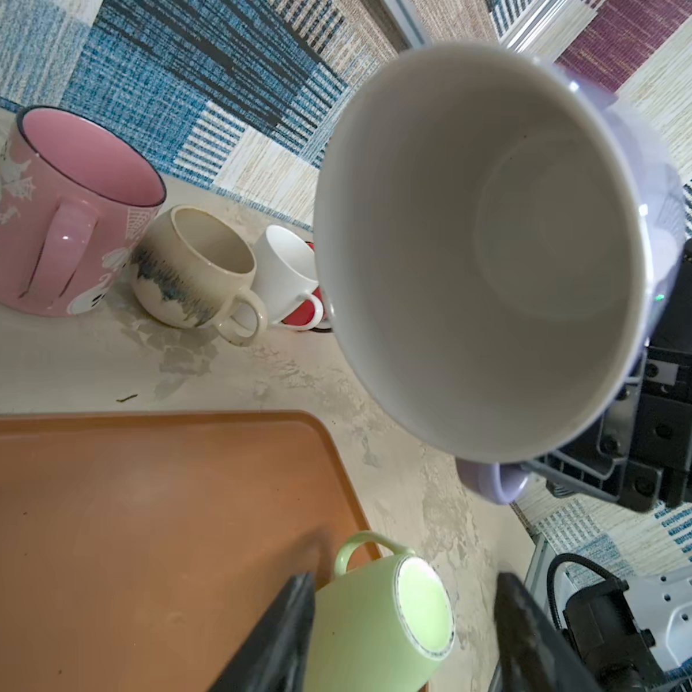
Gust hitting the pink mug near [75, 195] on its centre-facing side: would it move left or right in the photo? left
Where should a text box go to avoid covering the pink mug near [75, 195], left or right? right
